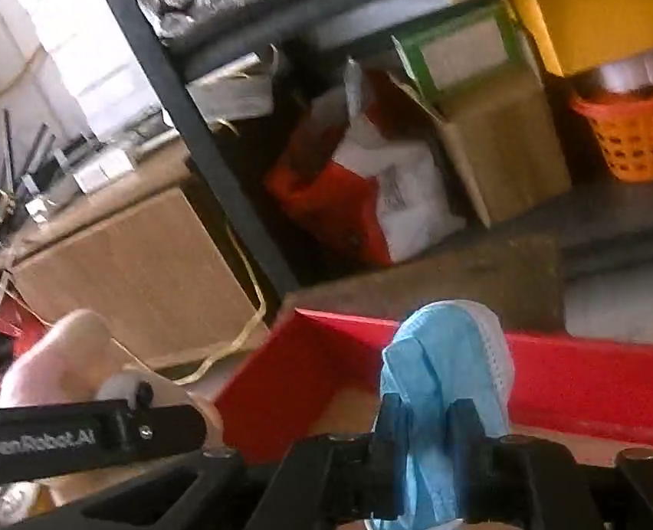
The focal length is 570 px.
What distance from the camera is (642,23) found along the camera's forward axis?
47.8cm

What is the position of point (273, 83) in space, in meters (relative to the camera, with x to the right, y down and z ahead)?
(-0.081, -0.255, 0.784)

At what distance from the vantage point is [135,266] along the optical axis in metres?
0.739

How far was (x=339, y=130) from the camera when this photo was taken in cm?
73.0

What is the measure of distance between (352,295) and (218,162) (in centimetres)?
21.7

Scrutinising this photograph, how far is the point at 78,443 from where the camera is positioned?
129mm

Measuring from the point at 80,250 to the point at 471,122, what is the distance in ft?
1.774

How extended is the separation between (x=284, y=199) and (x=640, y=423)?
0.485 meters

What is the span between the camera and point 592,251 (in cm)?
59.9

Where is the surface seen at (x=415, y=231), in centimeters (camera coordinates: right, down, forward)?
(10.9, -4.2, 70.7)

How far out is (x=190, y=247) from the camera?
0.696m

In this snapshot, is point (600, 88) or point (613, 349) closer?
point (613, 349)

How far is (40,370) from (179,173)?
476 mm

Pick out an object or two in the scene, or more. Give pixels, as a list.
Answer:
- folded blue face mask [441, 381]

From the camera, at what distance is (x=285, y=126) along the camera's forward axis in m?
0.756

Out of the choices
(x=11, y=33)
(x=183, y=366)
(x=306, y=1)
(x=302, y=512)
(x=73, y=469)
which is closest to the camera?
(x=302, y=512)

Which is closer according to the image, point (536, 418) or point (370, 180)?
point (536, 418)

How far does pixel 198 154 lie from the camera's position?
24.09 inches
